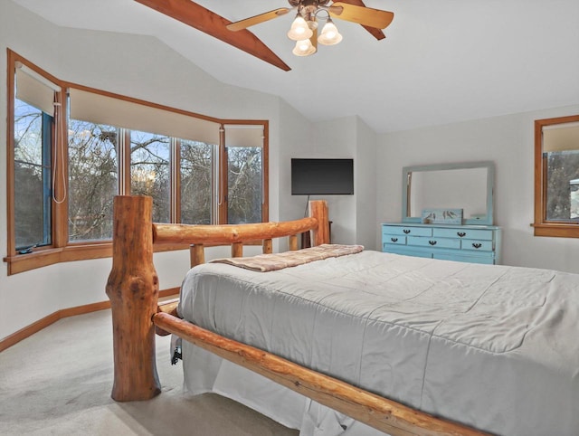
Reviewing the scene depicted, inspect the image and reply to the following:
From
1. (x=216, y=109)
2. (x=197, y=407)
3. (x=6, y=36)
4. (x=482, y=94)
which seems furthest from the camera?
(x=216, y=109)

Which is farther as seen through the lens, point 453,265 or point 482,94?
point 482,94

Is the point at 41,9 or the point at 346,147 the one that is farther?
the point at 346,147

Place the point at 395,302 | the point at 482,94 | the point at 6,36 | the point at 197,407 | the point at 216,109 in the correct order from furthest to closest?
the point at 216,109
the point at 482,94
the point at 6,36
the point at 197,407
the point at 395,302

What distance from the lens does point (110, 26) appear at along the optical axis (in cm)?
338

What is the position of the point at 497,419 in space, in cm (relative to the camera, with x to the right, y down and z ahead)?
(52, 51, 86)

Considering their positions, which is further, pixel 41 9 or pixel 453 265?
pixel 41 9

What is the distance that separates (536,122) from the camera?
377 centimetres

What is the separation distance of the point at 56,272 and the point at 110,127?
1564mm

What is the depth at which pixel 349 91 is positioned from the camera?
421cm

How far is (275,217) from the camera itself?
4.54 metres

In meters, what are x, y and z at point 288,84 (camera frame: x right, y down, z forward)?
(-0.02, -1.67, 4.29)

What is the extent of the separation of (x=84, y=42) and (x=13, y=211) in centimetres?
179

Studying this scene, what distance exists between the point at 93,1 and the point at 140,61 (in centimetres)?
83

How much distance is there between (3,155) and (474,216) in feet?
15.2

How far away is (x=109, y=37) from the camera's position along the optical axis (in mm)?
3477

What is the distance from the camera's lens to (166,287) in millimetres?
3947

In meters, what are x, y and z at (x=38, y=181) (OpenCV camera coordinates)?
(-2.23, -0.33, 3.04)

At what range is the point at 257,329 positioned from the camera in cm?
144

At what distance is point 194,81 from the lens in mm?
4207

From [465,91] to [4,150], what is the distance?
4320 mm

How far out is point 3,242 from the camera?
2.53 m

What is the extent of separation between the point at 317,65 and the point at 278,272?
9.75 feet
